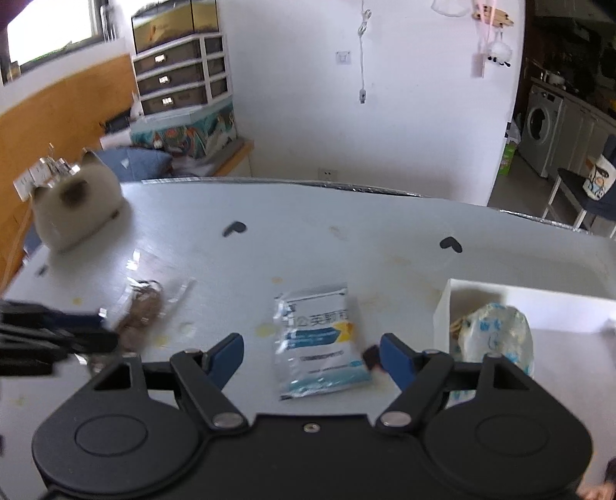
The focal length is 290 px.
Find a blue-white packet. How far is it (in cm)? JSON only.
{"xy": [317, 356], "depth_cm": 21.1}
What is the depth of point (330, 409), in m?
0.191
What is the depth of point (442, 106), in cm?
89.2
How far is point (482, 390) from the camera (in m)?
0.065
